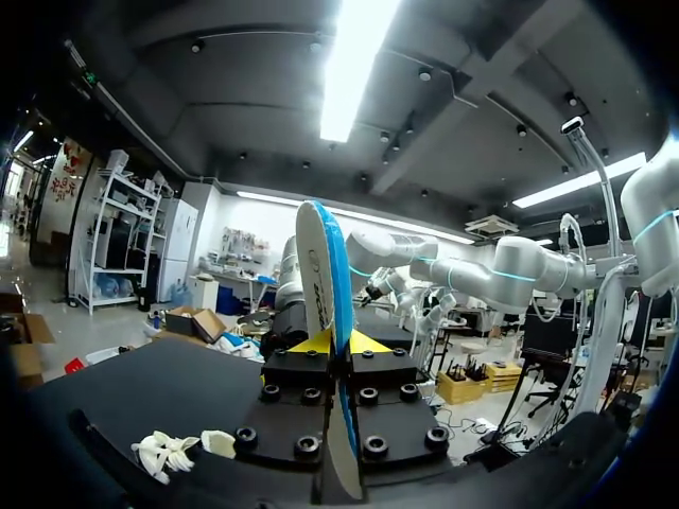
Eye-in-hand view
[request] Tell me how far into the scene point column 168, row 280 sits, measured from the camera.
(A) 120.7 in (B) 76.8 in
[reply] (A) 120.7 in
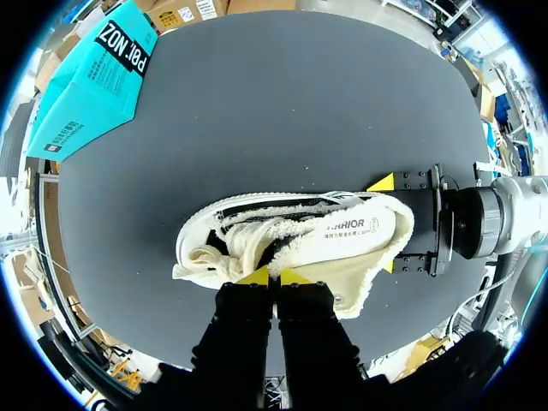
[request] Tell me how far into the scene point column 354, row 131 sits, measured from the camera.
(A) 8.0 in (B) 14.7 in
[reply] (A) 8.0 in
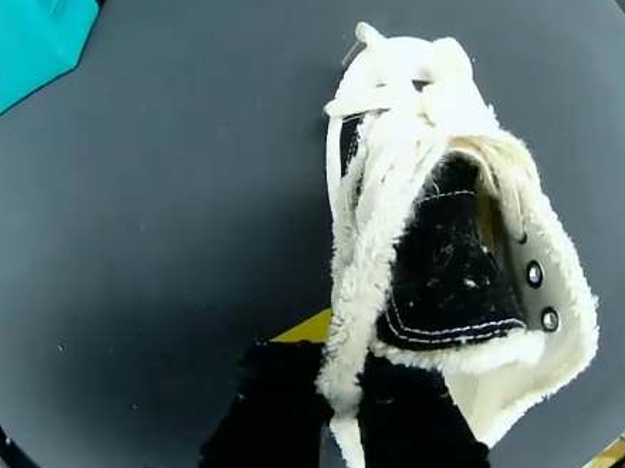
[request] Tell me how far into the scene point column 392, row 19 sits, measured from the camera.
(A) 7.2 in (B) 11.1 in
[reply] (A) 7.2 in
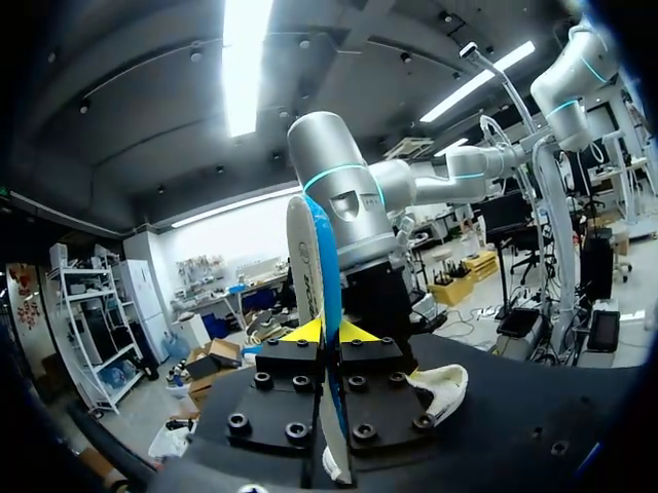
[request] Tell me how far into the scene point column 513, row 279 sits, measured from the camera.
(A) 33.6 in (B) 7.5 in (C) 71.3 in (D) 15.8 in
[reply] (C) 71.3 in
